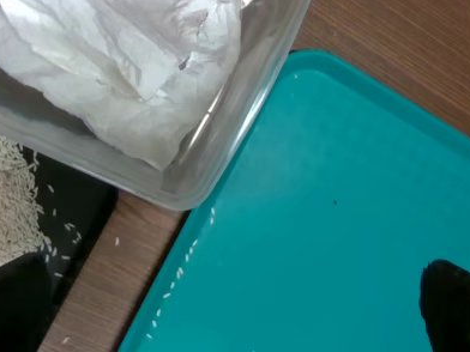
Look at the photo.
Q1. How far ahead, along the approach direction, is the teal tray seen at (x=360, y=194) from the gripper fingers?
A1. approx. 22.5cm

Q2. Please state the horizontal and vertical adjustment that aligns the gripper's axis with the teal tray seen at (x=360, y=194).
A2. 11.2cm to the right / 13.0cm down

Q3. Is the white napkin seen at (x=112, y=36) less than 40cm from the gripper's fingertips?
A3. yes

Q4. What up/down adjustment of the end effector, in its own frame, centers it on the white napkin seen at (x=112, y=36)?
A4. 2.1cm up

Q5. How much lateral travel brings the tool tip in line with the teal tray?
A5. 11.2cm to the right

